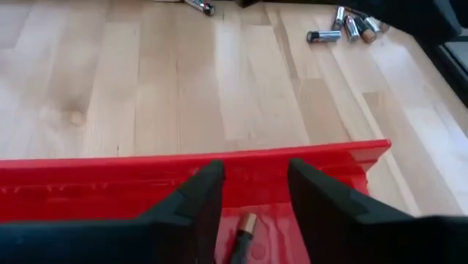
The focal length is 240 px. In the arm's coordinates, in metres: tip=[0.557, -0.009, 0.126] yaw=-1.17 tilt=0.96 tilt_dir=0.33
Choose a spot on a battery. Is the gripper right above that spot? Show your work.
Battery: pixel (243, 232)
Where the gripper would land: (231, 226)
Error right in the picture ≈ 0.010 m
Error up in the picture ≈ -0.005 m
Picture right, in the arm's axes = (cos(yaw), sin(yaw)) = (cos(-1.17), sin(-1.17)) = (0.390, -0.921)
Picture up, in the arm's axes = (-sin(yaw), cos(yaw)) = (0.921, 0.390)
Move = error right × picture right + error up × picture up = 0.010 × (0.390, -0.921) + (-0.005) × (0.921, 0.390) = (-0.001, -0.011) m
Goal = tip + move = (0.557, -0.009) + (-0.001, -0.011) = (0.556, -0.020) m
Distance to move = √((-0.001)² + (-0.011)²) = 0.011 m
Lined up (within 0.02 m)? 0.011 < 0.02, so yes
